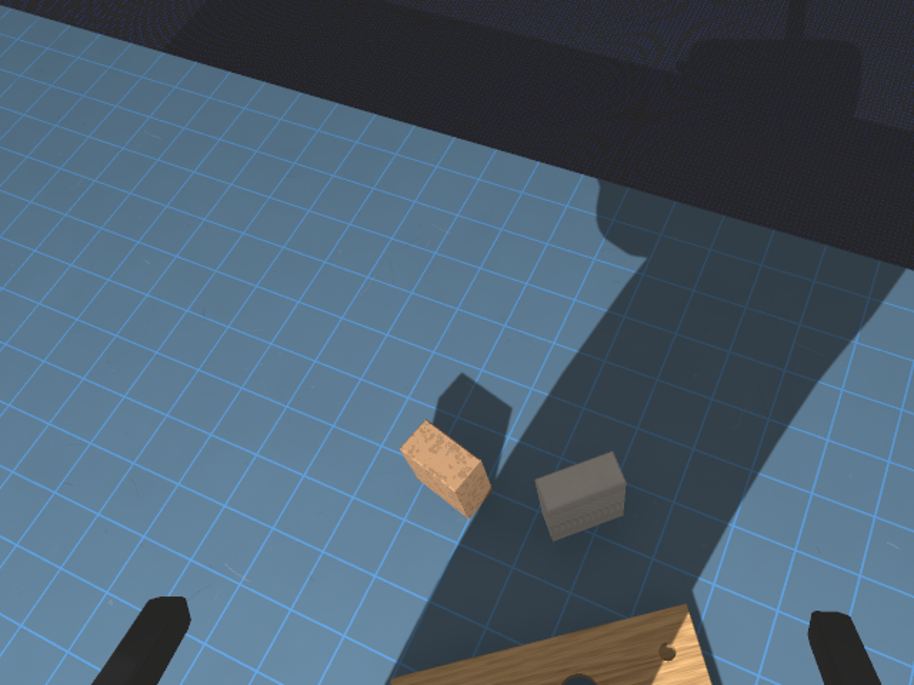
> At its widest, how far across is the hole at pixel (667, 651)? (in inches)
0.3 inches
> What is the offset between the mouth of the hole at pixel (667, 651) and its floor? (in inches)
0.3 inches
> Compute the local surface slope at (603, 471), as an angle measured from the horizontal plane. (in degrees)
0 degrees
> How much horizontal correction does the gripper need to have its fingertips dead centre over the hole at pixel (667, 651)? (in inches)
2.3 inches
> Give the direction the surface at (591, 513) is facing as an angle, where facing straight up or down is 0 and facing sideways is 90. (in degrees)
90 degrees
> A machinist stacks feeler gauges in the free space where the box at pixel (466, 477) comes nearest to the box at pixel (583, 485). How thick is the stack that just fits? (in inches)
1.2 inches
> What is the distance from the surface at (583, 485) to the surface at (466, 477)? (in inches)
2.4 inches
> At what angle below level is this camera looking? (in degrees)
60 degrees
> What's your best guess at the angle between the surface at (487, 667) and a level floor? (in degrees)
0 degrees
